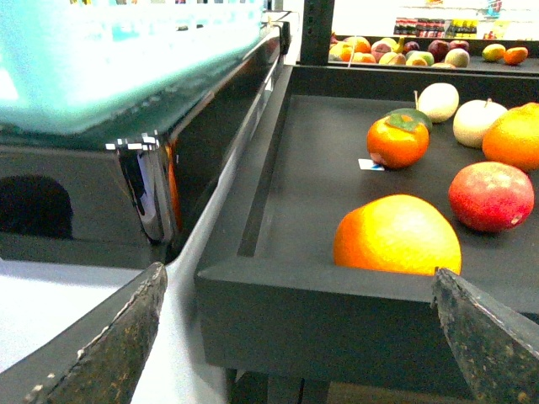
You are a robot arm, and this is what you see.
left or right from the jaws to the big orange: Right.
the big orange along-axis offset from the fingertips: 10.1 centimeters.
